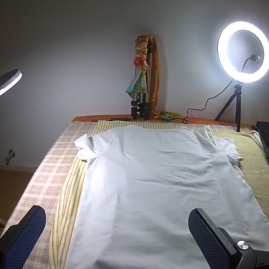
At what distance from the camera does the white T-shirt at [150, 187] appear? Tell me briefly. That's 0.350m.
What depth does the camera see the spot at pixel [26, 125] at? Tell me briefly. 0.770m from the camera.
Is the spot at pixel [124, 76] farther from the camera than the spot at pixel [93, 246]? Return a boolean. True
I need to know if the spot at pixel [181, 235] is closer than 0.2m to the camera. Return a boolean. False
